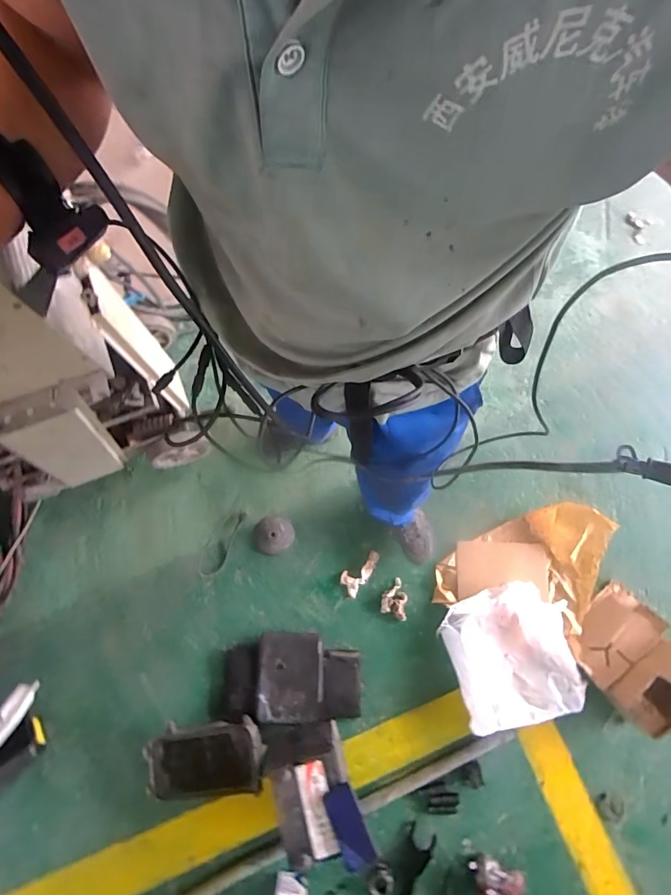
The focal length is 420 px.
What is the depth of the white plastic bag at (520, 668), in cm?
118.2
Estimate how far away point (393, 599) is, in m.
1.236
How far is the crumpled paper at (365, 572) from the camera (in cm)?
124.4
